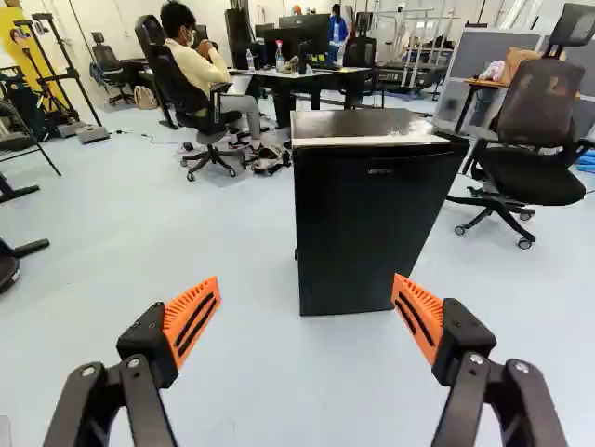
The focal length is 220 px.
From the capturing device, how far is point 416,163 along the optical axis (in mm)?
586

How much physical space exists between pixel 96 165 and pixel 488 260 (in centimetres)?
386.3

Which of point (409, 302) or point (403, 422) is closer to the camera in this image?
point (409, 302)

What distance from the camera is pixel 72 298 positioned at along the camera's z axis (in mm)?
1146

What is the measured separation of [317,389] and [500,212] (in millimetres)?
1576

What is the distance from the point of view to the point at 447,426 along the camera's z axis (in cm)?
7.9

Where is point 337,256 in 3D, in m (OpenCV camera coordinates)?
(0.114, 0.087, 0.797)

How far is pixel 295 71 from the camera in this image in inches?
78.99

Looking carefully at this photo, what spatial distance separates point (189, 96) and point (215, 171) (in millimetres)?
776

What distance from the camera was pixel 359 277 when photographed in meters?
0.889

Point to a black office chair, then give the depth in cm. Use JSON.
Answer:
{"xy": [534, 116], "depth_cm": 125.3}

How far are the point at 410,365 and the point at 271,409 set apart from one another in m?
0.558

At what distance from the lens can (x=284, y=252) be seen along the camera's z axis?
137.7cm

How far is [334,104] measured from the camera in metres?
4.581

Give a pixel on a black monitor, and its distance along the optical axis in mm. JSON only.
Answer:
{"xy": [286, 41], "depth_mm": 2037}

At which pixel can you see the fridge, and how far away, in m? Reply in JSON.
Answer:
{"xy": [372, 223], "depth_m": 0.711}

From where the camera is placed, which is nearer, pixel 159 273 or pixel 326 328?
pixel 326 328

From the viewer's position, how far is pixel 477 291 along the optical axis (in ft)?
3.760

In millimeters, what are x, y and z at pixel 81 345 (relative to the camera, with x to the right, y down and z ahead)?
(-999, 501, 958)

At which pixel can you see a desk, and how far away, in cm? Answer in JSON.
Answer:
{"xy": [317, 76], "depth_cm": 186.2}

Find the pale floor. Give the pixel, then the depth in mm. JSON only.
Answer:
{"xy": [245, 252], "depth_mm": 1382}

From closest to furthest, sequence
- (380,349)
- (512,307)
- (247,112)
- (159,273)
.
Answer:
(380,349), (512,307), (159,273), (247,112)
